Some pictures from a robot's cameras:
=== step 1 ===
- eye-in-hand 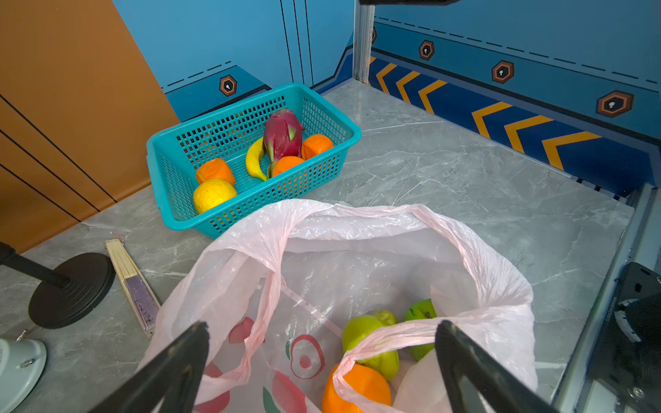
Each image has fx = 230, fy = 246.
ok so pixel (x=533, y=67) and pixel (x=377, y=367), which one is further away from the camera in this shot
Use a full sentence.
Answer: Out of pixel (x=533, y=67) and pixel (x=377, y=367), the one further from the camera is pixel (x=533, y=67).
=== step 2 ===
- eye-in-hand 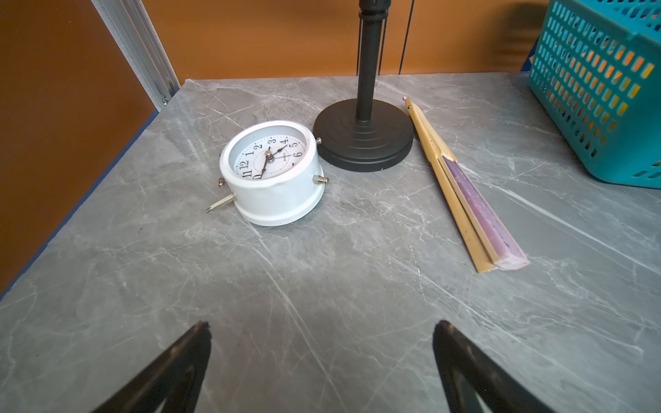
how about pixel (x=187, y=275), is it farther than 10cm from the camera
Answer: yes
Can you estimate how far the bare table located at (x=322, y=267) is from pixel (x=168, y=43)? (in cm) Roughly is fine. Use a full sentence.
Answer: The actual distance between pixel (x=168, y=43) and the bare table located at (x=322, y=267) is close to 43cm.
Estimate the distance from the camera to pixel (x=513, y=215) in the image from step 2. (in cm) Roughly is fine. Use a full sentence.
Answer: Pixel (x=513, y=215) in the image from step 2 is at a depth of 20cm.
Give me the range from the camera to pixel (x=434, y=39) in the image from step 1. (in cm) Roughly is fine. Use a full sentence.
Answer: Measured from the camera, pixel (x=434, y=39) in the image from step 1 is 60cm away.
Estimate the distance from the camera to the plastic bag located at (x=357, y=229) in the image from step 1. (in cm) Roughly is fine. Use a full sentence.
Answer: The plastic bag located at (x=357, y=229) in the image from step 1 is at a depth of 23cm.
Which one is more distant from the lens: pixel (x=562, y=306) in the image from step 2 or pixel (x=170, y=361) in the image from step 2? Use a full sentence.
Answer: Between pixel (x=562, y=306) in the image from step 2 and pixel (x=170, y=361) in the image from step 2, the one lying at greater depth is pixel (x=562, y=306) in the image from step 2.
